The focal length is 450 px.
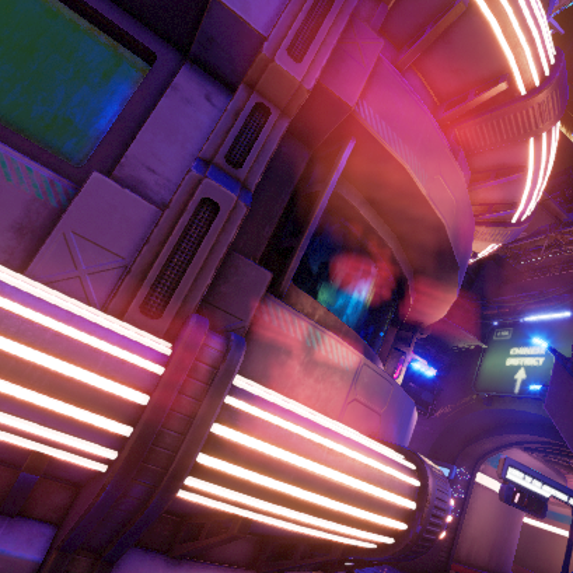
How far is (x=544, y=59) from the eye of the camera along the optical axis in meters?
4.48

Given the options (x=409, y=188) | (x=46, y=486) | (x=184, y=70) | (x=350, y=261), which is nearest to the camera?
(x=46, y=486)

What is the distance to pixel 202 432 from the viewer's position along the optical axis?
2290 mm

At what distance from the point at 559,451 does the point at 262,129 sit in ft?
111

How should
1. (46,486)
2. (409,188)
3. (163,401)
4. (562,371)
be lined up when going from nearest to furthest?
(163,401), (46,486), (409,188), (562,371)

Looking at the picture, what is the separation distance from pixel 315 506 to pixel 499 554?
43.6 meters

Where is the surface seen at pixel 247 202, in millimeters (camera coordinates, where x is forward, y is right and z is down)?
(2975, -229, -525)

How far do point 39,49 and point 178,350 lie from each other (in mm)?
2687

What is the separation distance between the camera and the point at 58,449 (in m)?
2.30

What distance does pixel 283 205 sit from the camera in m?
3.82

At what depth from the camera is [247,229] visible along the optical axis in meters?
3.67

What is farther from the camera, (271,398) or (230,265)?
(230,265)

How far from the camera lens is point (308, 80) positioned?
3.27 meters

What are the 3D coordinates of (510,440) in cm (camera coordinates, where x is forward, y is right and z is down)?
(3085, 1681, 1158)

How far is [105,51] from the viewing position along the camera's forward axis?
382 cm

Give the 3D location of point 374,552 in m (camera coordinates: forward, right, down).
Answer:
(3.20, 0.67, 2.03)

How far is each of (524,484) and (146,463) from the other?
1871 centimetres

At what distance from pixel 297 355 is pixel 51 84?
2.64 metres

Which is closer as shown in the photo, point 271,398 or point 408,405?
point 271,398

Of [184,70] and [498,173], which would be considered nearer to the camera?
[184,70]

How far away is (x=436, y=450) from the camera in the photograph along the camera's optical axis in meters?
32.1

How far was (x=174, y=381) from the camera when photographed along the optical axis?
7.49ft

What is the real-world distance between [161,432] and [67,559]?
1.00 m
